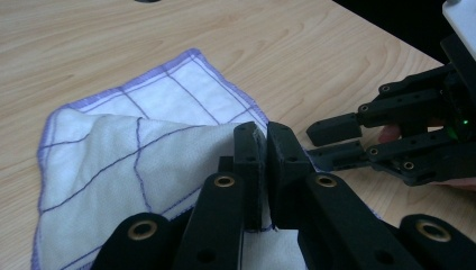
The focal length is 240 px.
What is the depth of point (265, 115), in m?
0.229
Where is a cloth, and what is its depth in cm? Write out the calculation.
Location: (134, 143)
Edges: (38, 209), (240, 90)
Size in pixels = sqrt((240 - 38)^2 + (209 - 90)^2) = 234 px
Actual size ≈ 18.3 cm
Depth = focal length * actual size / size in pixels = 240 * 18.3 / 234 = 18.8 cm
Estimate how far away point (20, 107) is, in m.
0.200
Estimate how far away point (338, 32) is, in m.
0.343
